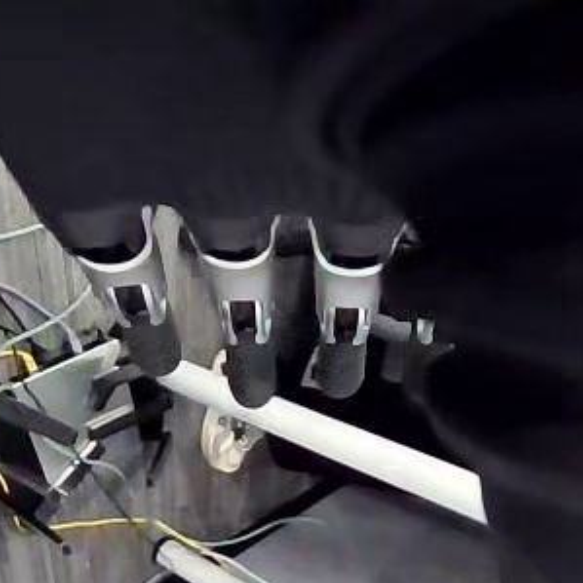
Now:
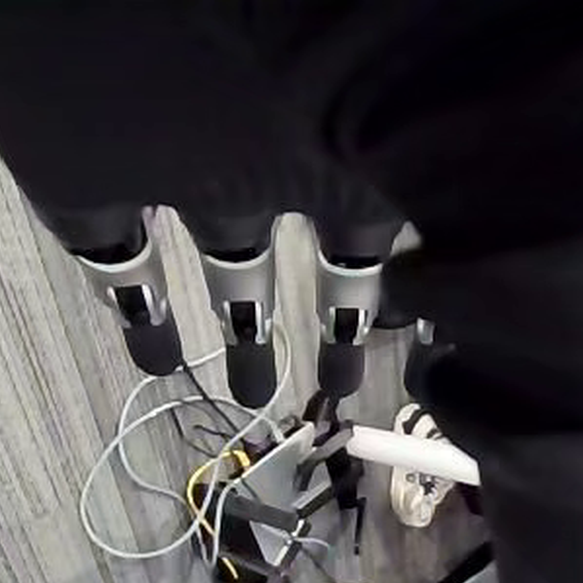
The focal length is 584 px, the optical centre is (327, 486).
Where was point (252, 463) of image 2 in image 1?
[40, 369]
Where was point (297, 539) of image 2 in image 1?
[86, 460]
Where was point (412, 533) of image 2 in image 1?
[220, 477]
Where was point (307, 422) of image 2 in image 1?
[112, 338]
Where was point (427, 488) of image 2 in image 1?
[238, 434]
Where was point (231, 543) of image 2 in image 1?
[1, 451]
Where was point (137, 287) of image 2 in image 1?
on the gripper
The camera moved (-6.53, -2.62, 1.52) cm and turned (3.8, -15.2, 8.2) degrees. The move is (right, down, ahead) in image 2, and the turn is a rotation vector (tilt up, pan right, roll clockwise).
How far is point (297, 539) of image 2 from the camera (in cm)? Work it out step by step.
Same point in image 1: (86, 460)
Lens distortion: small
With the camera's turn undone = (86, 460) rotated by (-3.8, 15.2, -8.2) degrees = (254, 521)
Disparity in x = 254 - 297 = -43 px
Pixels from centre = 254 - 327 = -73 px
Depth = (focal length * move right - pixels from centre * move ahead) / disparity = (584 * (-6.53) - (-73) * 1.52) / (-43) = (-3813.52 - (-110.96)) / (-43) = -3702.56 / (-43) = 86.1 cm
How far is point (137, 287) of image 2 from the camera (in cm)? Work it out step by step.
Same point in image 1: it moves with the camera, so can't triangulate
Depth ≈ 13.1 cm
